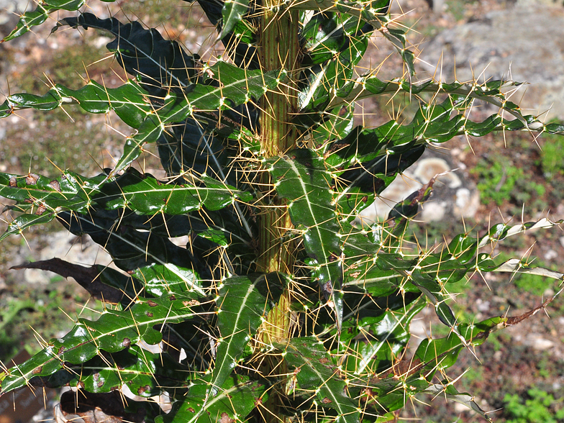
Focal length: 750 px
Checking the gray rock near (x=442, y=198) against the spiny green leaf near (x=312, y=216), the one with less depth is the spiny green leaf.
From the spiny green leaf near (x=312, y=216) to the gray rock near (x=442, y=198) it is 494 millimeters.
